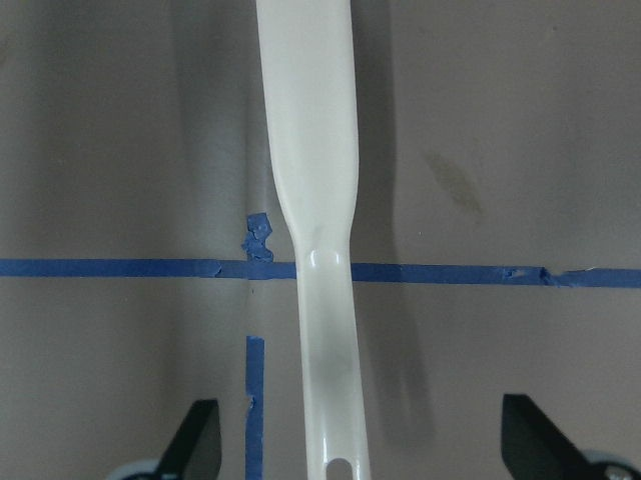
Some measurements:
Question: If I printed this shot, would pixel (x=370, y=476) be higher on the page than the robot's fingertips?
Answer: no

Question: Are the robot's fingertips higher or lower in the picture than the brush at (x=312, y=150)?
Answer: lower

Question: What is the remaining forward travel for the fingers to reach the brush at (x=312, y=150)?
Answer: about 4.6 centimetres

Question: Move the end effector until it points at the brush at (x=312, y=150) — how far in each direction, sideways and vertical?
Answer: left: 1.6 centimetres; up: 9.1 centimetres

